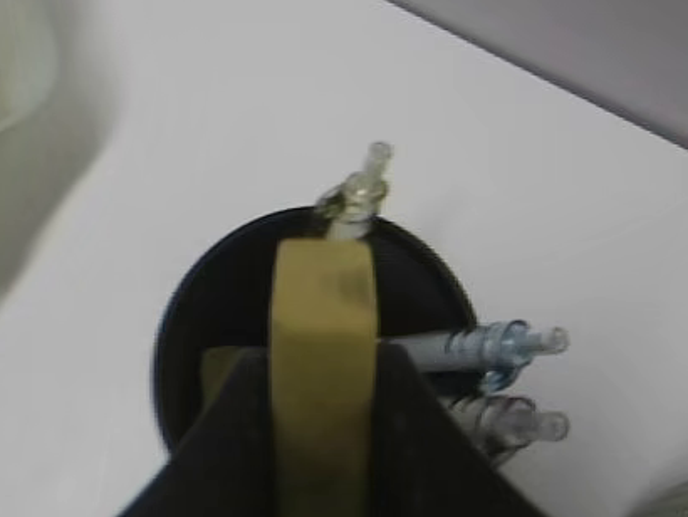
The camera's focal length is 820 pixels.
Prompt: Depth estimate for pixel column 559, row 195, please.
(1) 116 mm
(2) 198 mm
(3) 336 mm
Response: (3) 336 mm

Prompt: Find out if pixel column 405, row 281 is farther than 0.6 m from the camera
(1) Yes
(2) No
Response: (2) No

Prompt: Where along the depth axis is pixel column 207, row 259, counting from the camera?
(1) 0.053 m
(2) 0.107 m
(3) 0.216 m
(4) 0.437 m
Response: (3) 0.216 m

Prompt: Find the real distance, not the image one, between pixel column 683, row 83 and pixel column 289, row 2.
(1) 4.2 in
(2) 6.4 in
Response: (2) 6.4 in

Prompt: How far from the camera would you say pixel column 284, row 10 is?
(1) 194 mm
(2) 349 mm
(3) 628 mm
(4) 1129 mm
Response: (2) 349 mm

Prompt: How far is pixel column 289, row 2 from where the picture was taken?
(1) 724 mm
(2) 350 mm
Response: (2) 350 mm

